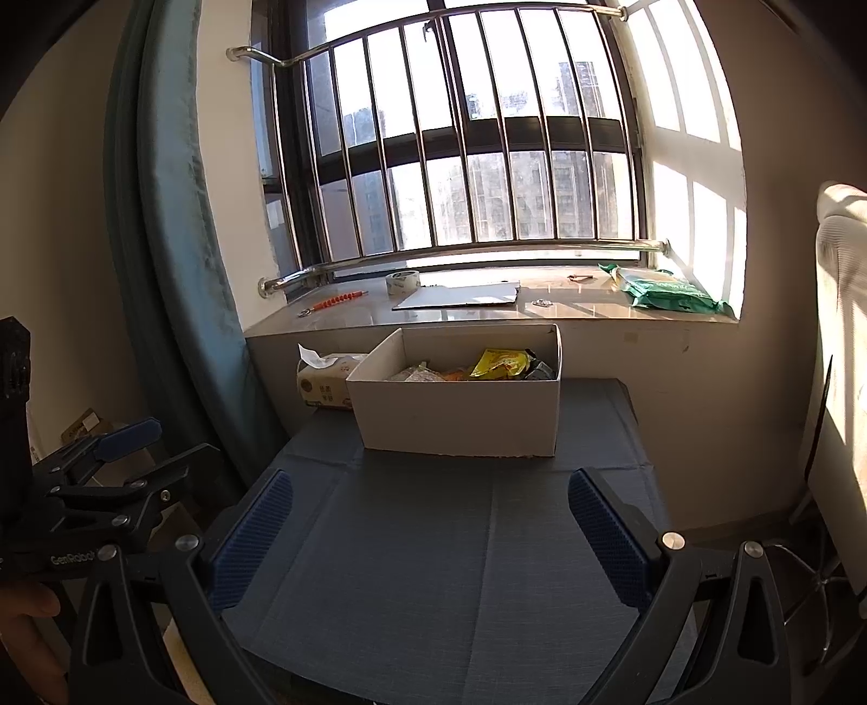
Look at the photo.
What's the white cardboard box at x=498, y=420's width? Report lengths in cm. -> I'd estimate 27.6 cm.
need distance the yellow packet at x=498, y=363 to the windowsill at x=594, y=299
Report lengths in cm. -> Looks like 32.2 cm.
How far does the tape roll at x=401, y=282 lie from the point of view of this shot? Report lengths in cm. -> The camera is 88.6 cm from the tape roll at x=401, y=282.
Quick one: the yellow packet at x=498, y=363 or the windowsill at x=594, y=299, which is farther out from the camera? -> The windowsill.
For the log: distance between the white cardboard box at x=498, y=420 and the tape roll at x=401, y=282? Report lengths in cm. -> It's about 58.4 cm.
